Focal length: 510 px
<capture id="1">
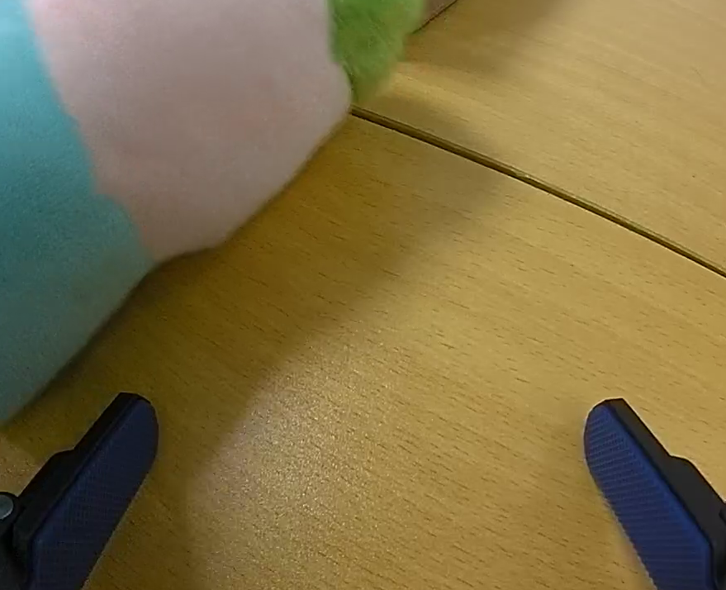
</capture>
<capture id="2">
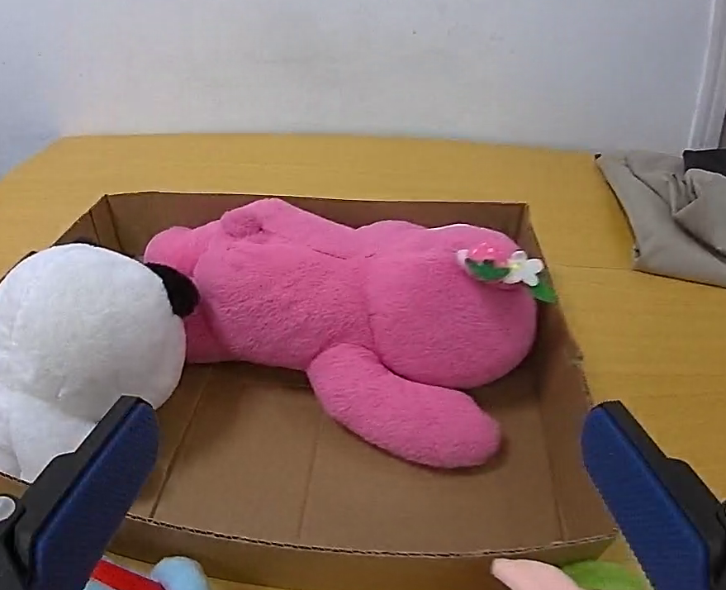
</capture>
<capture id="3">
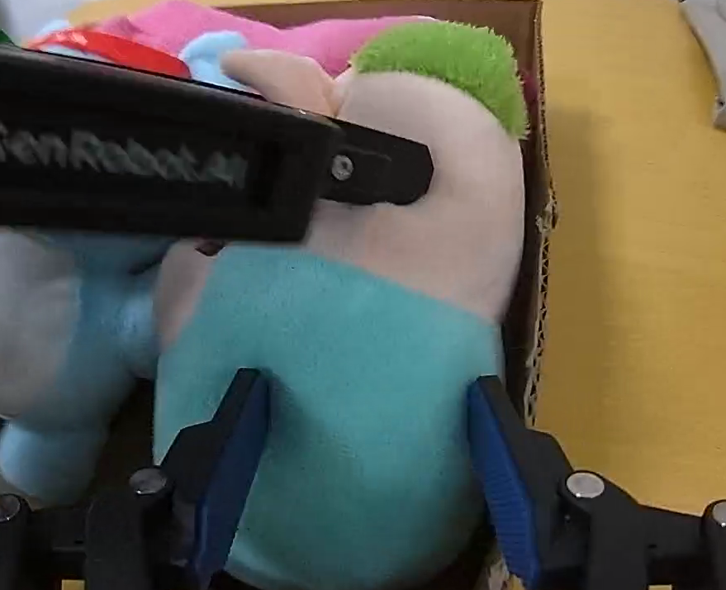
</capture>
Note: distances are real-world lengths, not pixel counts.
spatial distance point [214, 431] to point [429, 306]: 5.6 cm
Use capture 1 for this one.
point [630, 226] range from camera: 15.2 cm
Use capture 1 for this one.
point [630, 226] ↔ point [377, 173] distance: 8.7 cm
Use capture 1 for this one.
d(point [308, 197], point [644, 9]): 24.8 cm
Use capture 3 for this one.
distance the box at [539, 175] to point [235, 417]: 13.8 cm
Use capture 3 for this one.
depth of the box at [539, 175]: 17.6 cm
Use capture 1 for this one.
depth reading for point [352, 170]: 16.4 cm
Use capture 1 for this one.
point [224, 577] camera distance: 10.1 cm
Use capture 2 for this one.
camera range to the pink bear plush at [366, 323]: 37.1 cm
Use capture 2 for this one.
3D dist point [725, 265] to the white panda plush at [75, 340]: 66.4 cm
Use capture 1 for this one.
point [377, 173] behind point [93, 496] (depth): 8.3 cm
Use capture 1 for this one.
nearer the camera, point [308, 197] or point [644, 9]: point [308, 197]
